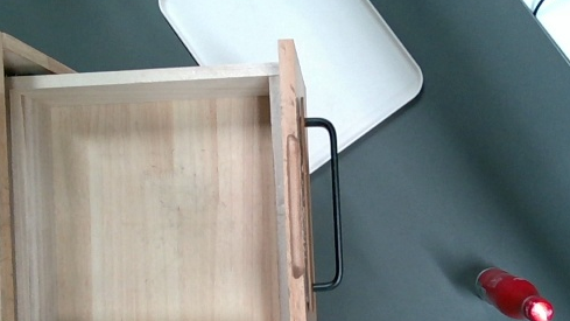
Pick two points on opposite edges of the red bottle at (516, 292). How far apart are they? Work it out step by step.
True size ≈ 4.8 cm
Edges: (506, 314), (524, 279)
Size in pixels = sqrt((524 - 506)^2 + (314 - 279)^2) = 39 px
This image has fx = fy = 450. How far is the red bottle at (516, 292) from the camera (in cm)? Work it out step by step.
Depth = focal length * true size / size in pixels = 450 * 4.8 / 39 = 55.4 cm
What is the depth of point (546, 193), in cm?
67.0
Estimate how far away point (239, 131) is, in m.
0.500
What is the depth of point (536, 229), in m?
0.672
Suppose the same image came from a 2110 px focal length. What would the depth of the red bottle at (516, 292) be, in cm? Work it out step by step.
Depth = focal length * true size / size in pixels = 2110 * 4.8 / 39 = 259.7 cm
